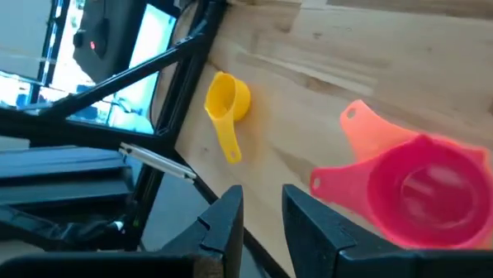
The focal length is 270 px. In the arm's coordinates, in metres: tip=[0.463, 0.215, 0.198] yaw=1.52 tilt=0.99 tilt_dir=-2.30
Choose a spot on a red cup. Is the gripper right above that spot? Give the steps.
Red cup: at (429, 194)
Going straight down, the gripper lands at: (415, 199)
Gap right in the picture ≈ 0.009 m
Gap up in the picture ≈ 0.003 m
Picture right, in the arm's axes = (cos(yaw), sin(yaw)) = (cos(1.52), sin(1.52)) = (0.051, 0.999)
Picture up, in the arm's axes = (-sin(yaw), cos(yaw)) = (-0.999, 0.051)
Move = gap right · picture right + gap up · picture up = 0.009 · (0.051, 0.999) + 0.003 · (-0.999, 0.051) = (-0.003, 0.009) m
Goal = tip + move = (0.463, 0.215) + (-0.003, 0.009) = (0.460, 0.224) m
Length of the move = √((-0.003)² + 0.009²) = 0.009 m
Lined up (within 0.02 m)? 0.009 < 0.02, so yes
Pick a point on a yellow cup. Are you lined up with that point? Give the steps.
Yellow cup: at (228, 104)
Going straight down, the gripper lands at: (415, 199)
Gap right in the picture ≈ -0.246 m
Gap up in the picture ≈ 0.151 m
Picture right, in the arm's axes = (cos(yaw), sin(yaw)) = (cos(1.52), sin(1.52)) = (0.051, 0.999)
Picture up, in the arm's axes = (-sin(yaw), cos(yaw)) = (-0.999, 0.051)
Move = gap right · picture right + gap up · picture up = -0.246 · (0.051, 0.999) + 0.151 · (-0.999, 0.051) = (-0.163, -0.238) m
Goal = tip + move = (0.463, 0.215) + (-0.163, -0.238) = (0.300, -0.023) m
Length of the move = √((-0.163)² + (-0.238)²) = 0.288 m
Lined up (within 0.02 m)? 0.288 ≥ 0.02, so no
